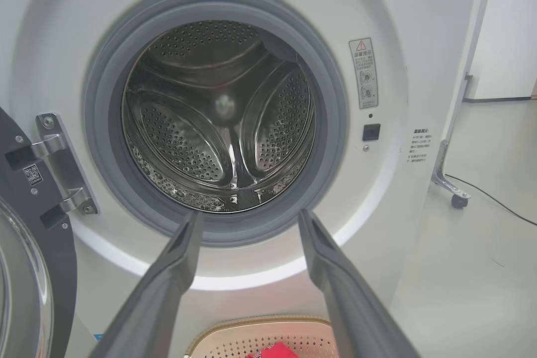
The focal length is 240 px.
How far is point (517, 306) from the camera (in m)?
0.703
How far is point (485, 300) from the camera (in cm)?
71.6
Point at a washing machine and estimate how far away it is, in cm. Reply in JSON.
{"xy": [99, 113], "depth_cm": 29.4}
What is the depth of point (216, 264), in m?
0.407
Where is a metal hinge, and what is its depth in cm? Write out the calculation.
Pixel: (53, 149)
Edges: (37, 115), (76, 208)
Span in the image = sqrt((76 - 37)^2 + (208 - 115)^2) = 101 px
True span: about 12.0 cm
Distance from the camera = focal length * true span / span in the image = 240 * 12.0 / 101 = 28.5 cm
